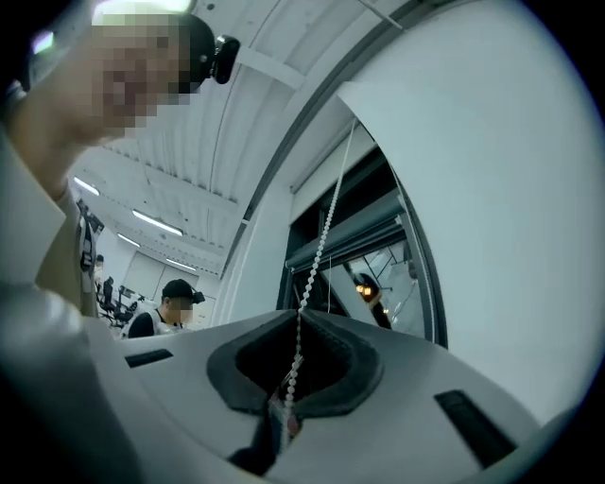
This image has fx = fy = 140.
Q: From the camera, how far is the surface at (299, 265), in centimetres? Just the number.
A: 81.3
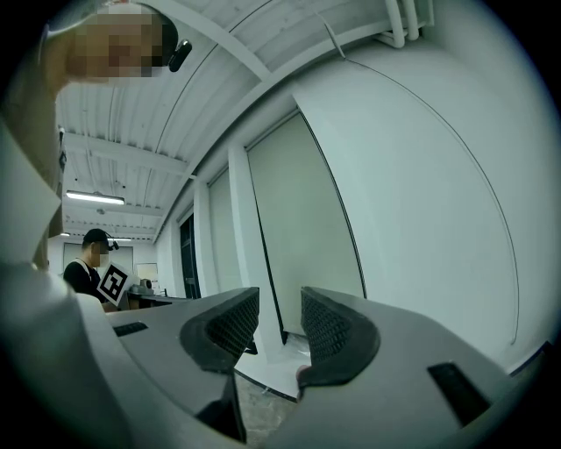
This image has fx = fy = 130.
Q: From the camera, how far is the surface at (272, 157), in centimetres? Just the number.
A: 123.9
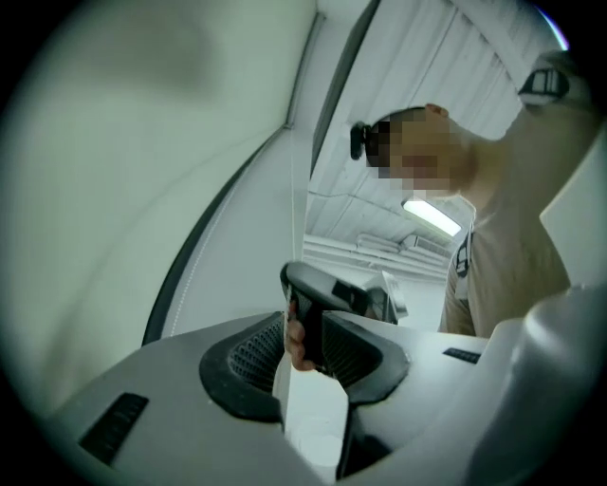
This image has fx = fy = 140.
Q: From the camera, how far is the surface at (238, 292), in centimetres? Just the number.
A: 24.8
